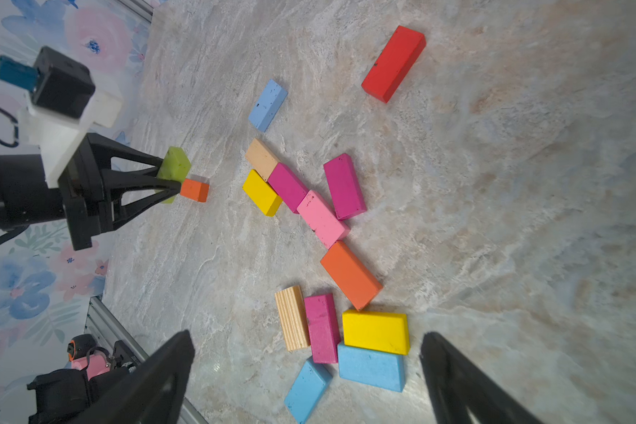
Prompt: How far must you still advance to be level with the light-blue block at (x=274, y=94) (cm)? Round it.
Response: 29

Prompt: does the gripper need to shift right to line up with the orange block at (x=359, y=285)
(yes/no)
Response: yes

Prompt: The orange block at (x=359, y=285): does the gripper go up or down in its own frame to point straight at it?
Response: down

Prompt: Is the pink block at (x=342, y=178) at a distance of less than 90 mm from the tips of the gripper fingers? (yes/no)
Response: no

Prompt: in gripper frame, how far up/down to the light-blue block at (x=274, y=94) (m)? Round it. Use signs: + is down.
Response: -0.07

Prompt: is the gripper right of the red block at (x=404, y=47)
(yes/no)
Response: no

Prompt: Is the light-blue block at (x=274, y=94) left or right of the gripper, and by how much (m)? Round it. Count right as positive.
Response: -0.05

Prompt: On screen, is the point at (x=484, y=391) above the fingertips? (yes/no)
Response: no

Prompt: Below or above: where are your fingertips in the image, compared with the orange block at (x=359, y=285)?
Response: below

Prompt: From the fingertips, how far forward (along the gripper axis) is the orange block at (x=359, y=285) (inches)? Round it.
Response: 5

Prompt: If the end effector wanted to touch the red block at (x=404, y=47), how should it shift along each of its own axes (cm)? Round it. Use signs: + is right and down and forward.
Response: 9, -11, 21

